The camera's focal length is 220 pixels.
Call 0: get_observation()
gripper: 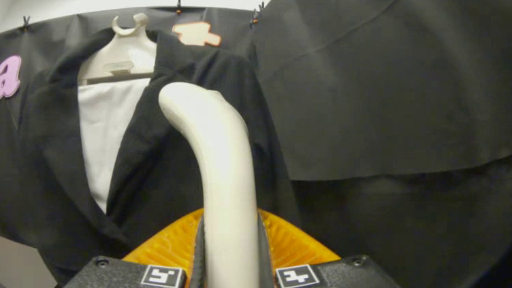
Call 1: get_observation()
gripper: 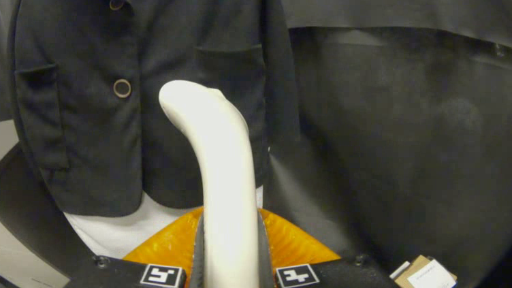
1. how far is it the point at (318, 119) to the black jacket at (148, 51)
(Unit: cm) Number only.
48.6
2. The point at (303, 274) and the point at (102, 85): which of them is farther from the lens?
point at (102, 85)
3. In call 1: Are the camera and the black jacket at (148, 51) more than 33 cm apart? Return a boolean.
False
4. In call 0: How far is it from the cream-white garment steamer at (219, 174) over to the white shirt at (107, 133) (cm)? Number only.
20.8
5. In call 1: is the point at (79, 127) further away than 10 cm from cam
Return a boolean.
True
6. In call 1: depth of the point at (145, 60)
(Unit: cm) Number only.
21.7
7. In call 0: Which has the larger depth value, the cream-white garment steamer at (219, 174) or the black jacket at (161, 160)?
black jacket
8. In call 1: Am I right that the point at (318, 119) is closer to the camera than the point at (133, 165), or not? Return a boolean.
False
